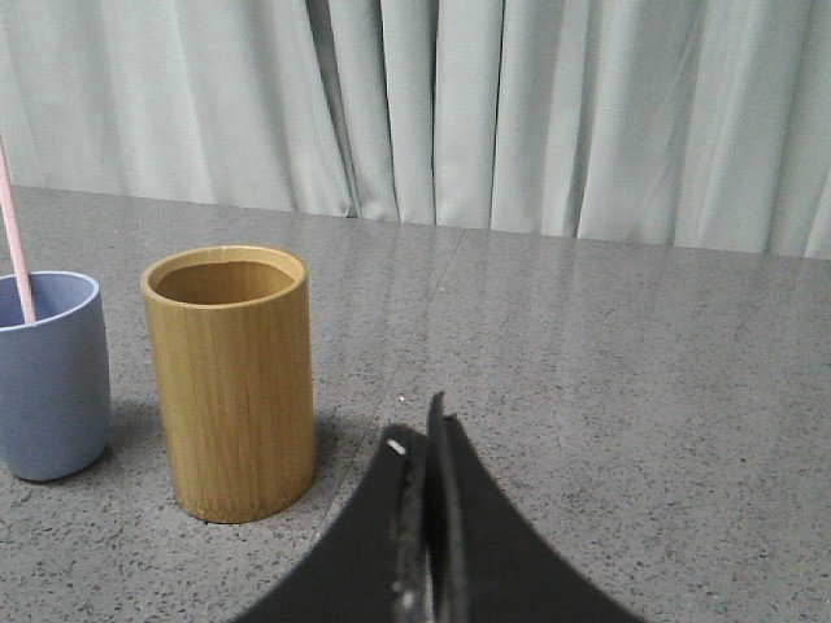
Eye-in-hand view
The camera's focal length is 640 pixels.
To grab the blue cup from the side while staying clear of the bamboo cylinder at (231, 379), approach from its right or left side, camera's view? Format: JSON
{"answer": "left"}
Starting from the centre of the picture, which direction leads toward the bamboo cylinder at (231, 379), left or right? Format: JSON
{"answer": "left"}
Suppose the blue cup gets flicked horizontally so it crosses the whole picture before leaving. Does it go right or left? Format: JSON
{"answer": "right"}
